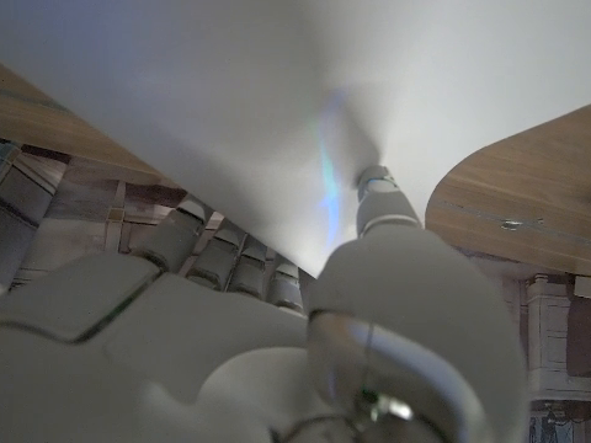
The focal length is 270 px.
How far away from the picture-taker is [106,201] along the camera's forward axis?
502mm

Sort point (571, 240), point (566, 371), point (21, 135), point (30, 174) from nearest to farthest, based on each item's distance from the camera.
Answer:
point (571, 240) < point (21, 135) < point (30, 174) < point (566, 371)

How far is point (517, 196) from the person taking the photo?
9.52 inches

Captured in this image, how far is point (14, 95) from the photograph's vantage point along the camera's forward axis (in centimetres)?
25.5

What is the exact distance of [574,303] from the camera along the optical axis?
645mm

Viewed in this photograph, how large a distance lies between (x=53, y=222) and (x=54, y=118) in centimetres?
26.3

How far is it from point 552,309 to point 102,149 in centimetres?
95.1

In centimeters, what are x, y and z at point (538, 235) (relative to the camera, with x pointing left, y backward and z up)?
(-31.9, -36.3, -1.8)

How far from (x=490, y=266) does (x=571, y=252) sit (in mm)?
211

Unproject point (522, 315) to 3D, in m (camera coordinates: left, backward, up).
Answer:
(-0.520, -0.626, -0.200)

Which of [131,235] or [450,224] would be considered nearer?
[450,224]

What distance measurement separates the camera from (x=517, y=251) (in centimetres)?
50.9

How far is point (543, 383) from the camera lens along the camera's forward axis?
61.5 cm

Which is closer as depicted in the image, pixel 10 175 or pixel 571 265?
pixel 10 175

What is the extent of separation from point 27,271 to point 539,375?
3.445 feet

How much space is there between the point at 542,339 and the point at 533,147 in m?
0.695

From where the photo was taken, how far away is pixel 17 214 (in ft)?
1.476

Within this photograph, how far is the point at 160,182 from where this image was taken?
52.4 cm

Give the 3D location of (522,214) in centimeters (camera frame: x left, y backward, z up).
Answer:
(-23.9, -29.2, 0.6)

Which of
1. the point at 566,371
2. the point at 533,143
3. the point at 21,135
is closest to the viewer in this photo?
the point at 533,143

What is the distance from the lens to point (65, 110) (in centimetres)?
26.7

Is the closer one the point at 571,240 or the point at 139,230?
the point at 571,240

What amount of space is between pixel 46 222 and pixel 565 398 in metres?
1.127
